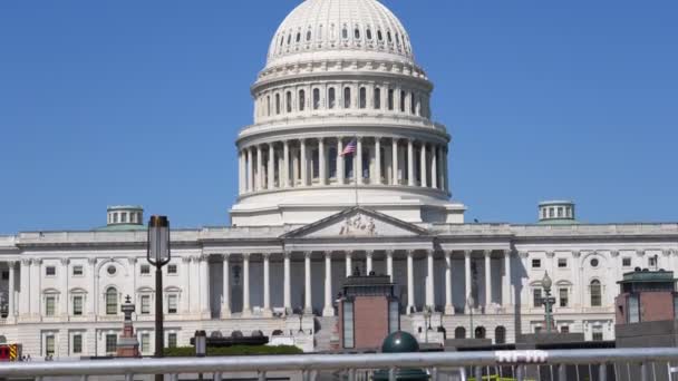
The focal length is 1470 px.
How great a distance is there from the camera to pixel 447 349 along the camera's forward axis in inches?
2933

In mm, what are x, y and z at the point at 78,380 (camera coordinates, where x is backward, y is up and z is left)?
(-27688, -3576, 4897)

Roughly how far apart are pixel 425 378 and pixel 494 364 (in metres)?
3.90

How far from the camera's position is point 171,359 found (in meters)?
22.7

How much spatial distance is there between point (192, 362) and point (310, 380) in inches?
84.6

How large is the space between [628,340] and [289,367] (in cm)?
3633

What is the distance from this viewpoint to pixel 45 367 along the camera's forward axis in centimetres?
2256

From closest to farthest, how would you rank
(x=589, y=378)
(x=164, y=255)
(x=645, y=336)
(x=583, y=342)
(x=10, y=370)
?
(x=10, y=370)
(x=589, y=378)
(x=164, y=255)
(x=645, y=336)
(x=583, y=342)

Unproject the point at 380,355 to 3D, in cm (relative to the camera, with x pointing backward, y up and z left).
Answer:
(-2328, -262, -66)

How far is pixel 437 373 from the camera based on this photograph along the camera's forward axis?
946 inches

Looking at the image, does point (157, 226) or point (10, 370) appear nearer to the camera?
point (10, 370)

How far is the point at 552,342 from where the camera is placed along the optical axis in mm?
76250

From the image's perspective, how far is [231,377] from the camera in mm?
30141

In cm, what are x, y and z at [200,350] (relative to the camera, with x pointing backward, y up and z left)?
(-7038, -765, 664)

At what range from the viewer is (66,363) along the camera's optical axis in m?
22.7

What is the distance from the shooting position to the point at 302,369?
22922mm

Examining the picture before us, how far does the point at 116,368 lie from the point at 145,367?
1.54ft

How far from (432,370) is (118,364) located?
5159 millimetres

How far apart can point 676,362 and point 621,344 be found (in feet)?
113

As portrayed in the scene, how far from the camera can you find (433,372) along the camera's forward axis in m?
23.9

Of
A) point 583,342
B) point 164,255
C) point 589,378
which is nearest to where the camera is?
point 589,378

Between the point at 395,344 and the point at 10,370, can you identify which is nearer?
the point at 10,370
